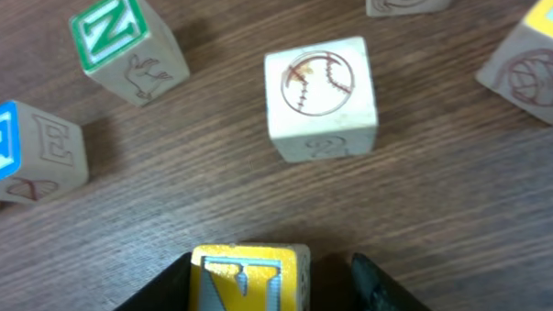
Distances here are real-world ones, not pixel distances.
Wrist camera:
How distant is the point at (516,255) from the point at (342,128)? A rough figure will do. My estimate is 7 centimeters.
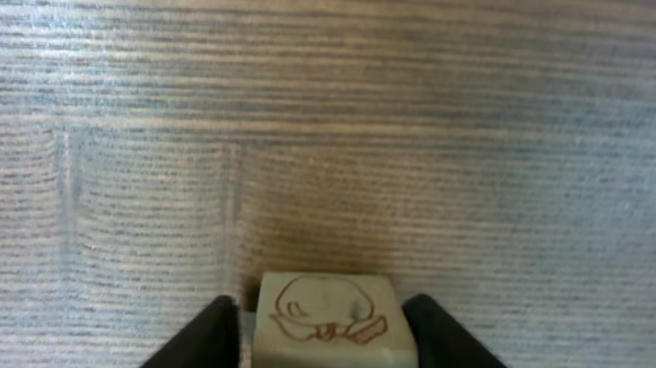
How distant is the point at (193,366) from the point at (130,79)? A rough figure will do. My estimate is 6 centimeters.
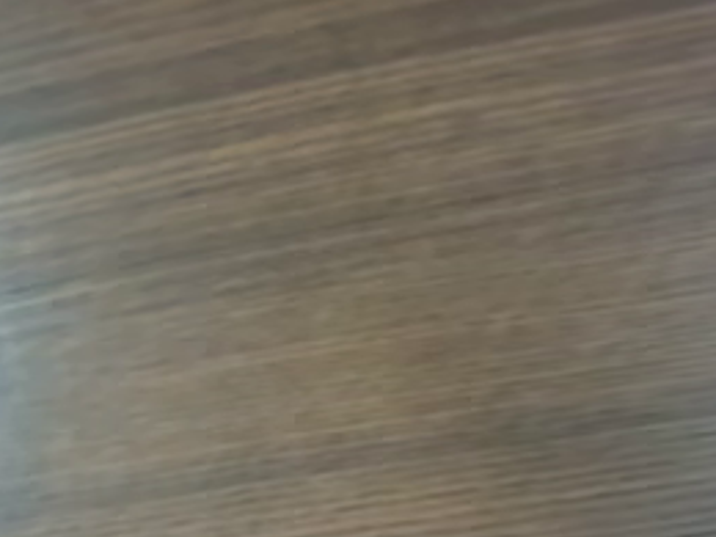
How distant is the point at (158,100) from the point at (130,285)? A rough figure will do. My estimate is 5 centimeters.
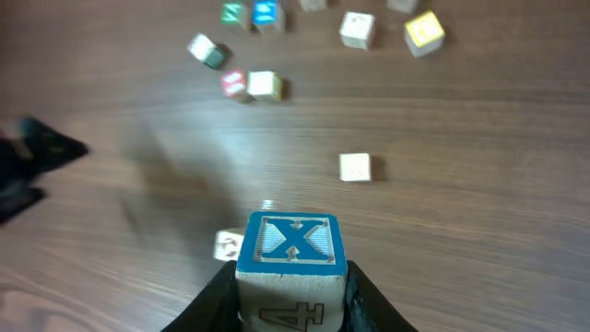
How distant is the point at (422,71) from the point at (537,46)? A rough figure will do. My estimate is 11 centimeters.
